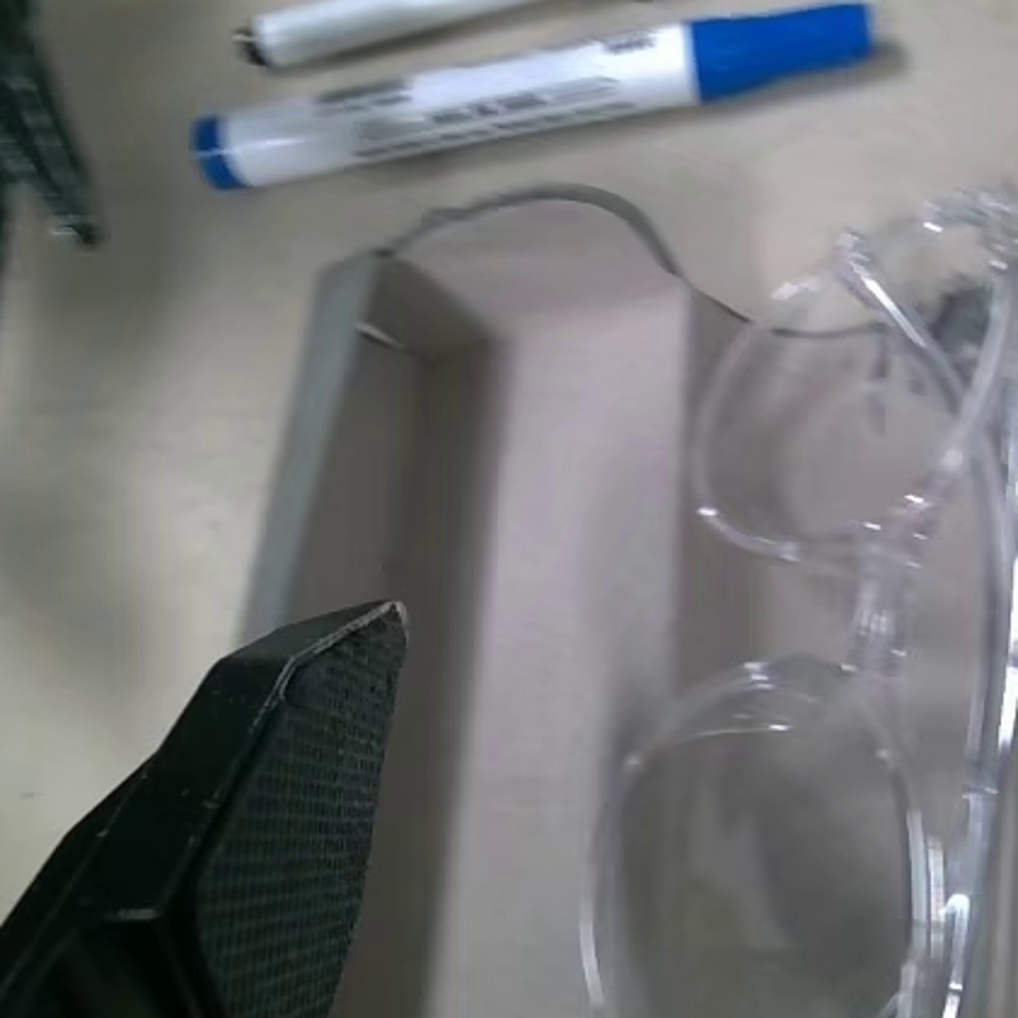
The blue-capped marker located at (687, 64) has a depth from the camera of 173 mm.
